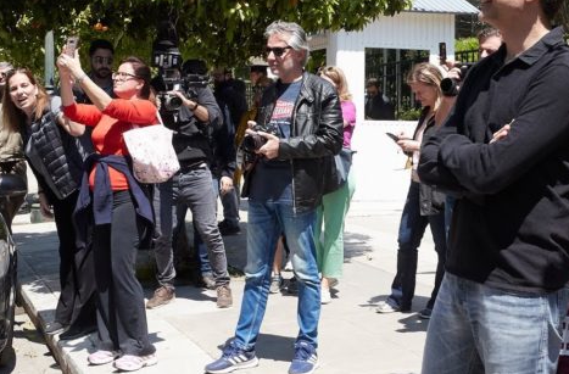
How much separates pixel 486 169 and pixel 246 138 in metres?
2.79

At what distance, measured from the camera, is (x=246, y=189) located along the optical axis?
5377 mm

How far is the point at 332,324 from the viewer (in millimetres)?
6563

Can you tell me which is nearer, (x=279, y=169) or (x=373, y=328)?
(x=279, y=169)

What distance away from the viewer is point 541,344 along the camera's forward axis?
8.51ft

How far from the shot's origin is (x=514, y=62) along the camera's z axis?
103 inches

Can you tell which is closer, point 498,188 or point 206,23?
point 498,188

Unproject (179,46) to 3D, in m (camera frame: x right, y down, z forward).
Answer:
(-1.04, -1.39, 8.92)

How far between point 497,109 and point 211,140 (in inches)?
208

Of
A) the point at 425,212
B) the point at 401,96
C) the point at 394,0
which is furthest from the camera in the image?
the point at 401,96

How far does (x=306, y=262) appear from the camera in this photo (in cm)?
528

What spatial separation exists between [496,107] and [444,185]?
273mm

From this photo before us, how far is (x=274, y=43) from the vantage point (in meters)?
5.29

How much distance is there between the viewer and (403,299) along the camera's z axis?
22.7 feet

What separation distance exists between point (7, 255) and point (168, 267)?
1.81 m

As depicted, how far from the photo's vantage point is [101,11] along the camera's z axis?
791 cm

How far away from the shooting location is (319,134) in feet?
17.3

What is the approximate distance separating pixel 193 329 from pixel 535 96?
4.36 m

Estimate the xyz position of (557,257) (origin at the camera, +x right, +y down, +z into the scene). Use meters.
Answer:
(0.77, 0.20, 2.56)

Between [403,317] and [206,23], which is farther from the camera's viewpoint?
[206,23]

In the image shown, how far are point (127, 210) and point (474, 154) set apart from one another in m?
3.38

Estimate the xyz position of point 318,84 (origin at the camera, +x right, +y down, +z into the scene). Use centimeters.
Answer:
(21, -62, 540)

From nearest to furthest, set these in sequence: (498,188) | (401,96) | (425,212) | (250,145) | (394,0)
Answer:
(498,188) → (250,145) → (425,212) → (394,0) → (401,96)
